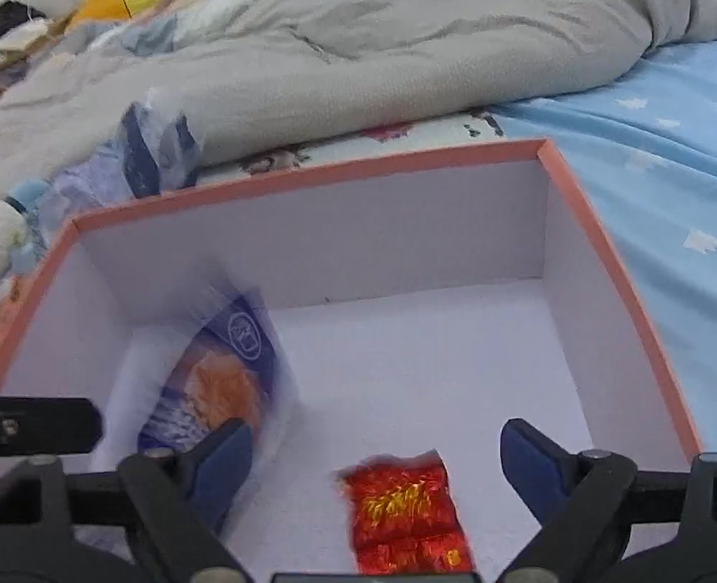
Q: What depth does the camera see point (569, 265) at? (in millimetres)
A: About 292 millimeters
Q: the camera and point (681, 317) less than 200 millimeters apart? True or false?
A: False
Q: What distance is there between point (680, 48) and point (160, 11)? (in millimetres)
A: About 969 millimeters
